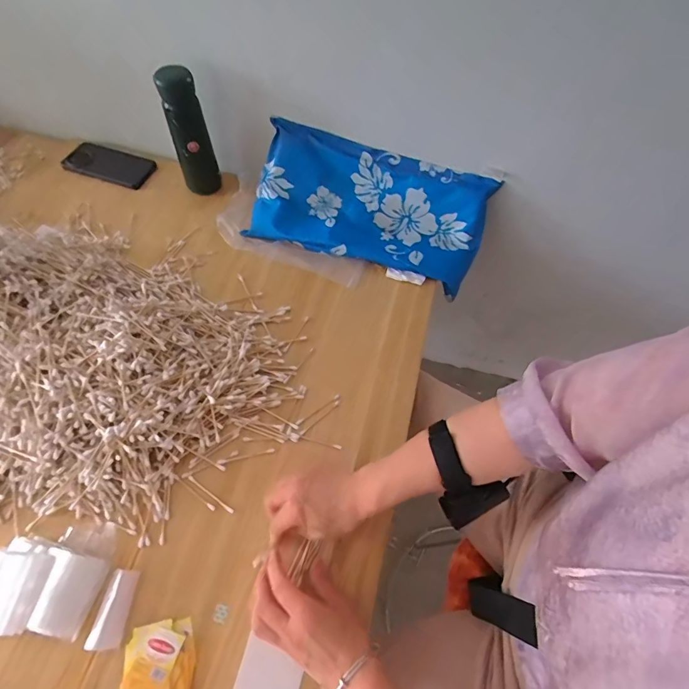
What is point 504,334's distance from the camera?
0.798 m

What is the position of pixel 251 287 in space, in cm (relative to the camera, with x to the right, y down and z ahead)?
(-14.2, -8.6, 60.2)

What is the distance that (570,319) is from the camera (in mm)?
688

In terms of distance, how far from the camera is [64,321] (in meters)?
0.495

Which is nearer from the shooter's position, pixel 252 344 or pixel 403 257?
pixel 252 344

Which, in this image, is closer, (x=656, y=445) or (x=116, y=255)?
(x=656, y=445)

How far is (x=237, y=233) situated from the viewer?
2.043ft

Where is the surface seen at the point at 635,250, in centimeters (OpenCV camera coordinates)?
(37.1, -12.0, 50.4)

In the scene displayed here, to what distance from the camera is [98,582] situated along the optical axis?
1.304 feet

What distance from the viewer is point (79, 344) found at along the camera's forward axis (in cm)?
47.4

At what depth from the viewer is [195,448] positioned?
1.560 feet

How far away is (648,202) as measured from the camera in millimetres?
415

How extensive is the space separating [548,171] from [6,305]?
0.648 metres

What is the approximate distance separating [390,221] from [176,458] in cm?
44.7

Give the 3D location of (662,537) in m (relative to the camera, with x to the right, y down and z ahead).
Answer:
(0.166, 0.101, 0.206)

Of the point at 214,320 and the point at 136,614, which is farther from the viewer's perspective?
the point at 214,320

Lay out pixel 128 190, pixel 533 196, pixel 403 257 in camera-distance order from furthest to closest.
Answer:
pixel 128 190 → pixel 403 257 → pixel 533 196

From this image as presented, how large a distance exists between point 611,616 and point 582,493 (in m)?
0.090

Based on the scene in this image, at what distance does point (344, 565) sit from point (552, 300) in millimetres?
524

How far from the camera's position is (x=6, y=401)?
17.02 inches

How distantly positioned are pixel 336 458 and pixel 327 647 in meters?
0.189

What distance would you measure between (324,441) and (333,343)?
0.452 feet

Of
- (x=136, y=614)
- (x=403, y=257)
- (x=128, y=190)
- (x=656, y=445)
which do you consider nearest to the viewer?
(x=656, y=445)
